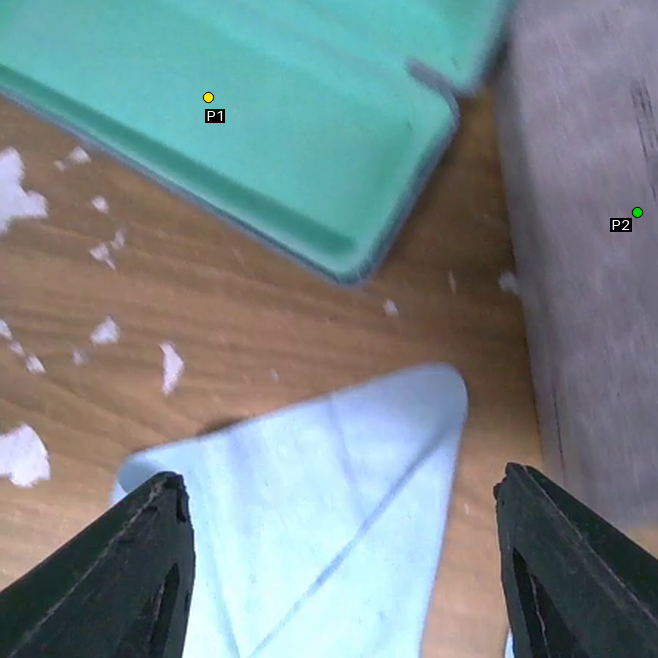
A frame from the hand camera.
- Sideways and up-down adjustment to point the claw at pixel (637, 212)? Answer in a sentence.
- You point straight at pixel (637, 212) after moving 2.9 inches to the right and 1.1 inches up.
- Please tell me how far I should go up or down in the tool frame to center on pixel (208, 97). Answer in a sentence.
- The up/down offset of pixel (208, 97) from the tool axis, in the gripper's own frame, is 1.9 inches up.
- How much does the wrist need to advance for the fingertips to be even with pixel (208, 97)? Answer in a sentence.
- Only counting the approach direction, pixel (208, 97) is forward of the fingertip plane by 4.9 inches.
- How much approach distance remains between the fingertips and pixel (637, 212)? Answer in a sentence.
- Moving straight along its axis, the tool tip reaches the level of pixel (637, 212) after 2.8 inches.
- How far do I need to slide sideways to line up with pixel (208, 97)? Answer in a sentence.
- Centering the tool tip on pixel (208, 97) calls for a sideways translation of 1.7 inches to the left.
